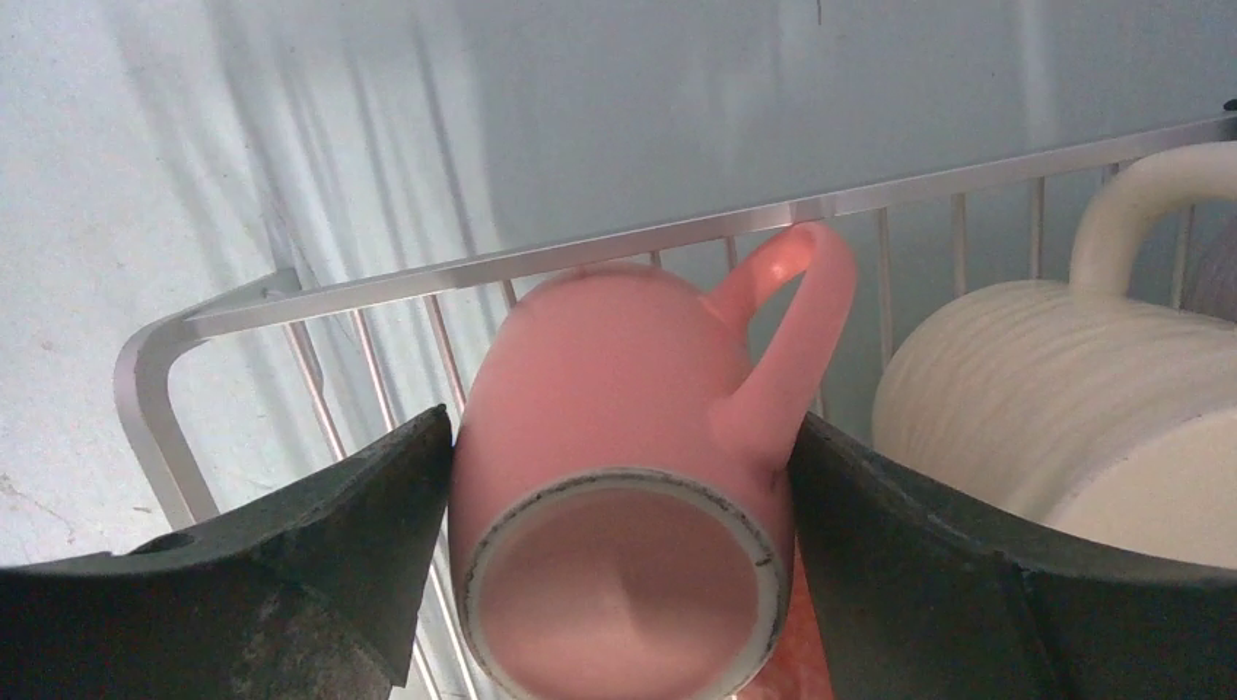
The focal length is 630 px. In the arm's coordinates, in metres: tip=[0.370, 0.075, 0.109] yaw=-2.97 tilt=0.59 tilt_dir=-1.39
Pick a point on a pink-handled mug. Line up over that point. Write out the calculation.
Pink-handled mug: pixel (620, 528)
Where the gripper would land: (617, 421)
Gap right in the picture ≈ 0.001 m
Gap up in the picture ≈ 0.003 m
Picture right, in the arm's axes = (cos(yaw), sin(yaw)) = (cos(-2.97), sin(-2.97)) = (-0.985, -0.171)
Picture up, in the arm's axes = (-sin(yaw), cos(yaw)) = (0.171, -0.985)
Move = gap right × picture right + gap up × picture up = 0.001 × (-0.985, -0.171) + 0.003 × (0.171, -0.985) = (0.000, -0.003) m
Goal = tip + move = (0.370, 0.075) + (0.000, -0.003) = (0.370, 0.072) m
Length of the move = √(0.000² + (-0.003)²) = 0.003 m
Already lined up (within 0.02 m)? 0.003 < 0.02, so yes
